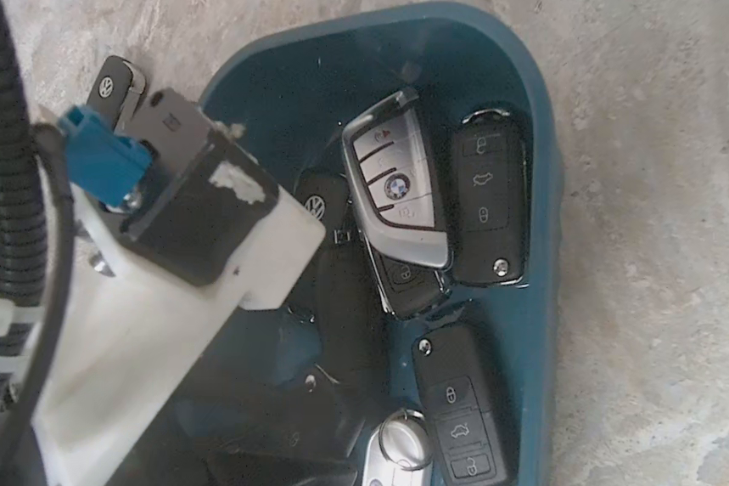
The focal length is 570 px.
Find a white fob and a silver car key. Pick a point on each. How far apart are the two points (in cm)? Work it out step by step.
White fob: pixel (396, 475), depth ~ 25.0 cm
Silver car key: pixel (384, 143), depth ~ 24.7 cm
Gap across the image ~ 13.5 cm
Depth gap = 25.0 - 24.7 = 0.3 cm
Straight-line distance = sqrt(gap across the image**2 + depth gap**2) = sqrt(13.5**2 + 0.3**2) = 13.5 cm
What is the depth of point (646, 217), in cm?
22.2
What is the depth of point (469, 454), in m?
0.229
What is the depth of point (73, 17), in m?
0.430
